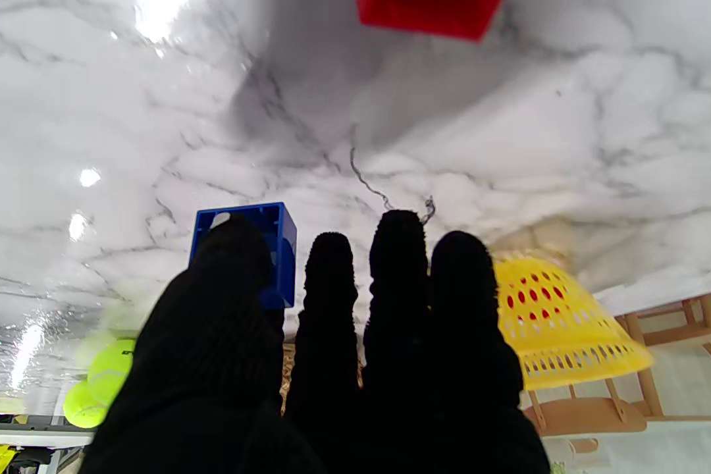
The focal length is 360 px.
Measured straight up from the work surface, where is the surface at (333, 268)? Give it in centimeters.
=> 5.0 cm
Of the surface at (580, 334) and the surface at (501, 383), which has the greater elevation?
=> the surface at (501, 383)
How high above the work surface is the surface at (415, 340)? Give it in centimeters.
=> 8.2 cm
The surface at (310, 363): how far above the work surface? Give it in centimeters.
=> 8.4 cm
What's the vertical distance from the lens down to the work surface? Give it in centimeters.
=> 11.2 cm
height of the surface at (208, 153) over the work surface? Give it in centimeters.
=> 0.0 cm
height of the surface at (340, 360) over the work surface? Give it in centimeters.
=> 8.4 cm
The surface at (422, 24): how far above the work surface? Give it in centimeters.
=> 2.3 cm
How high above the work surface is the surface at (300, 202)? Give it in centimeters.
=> 0.0 cm
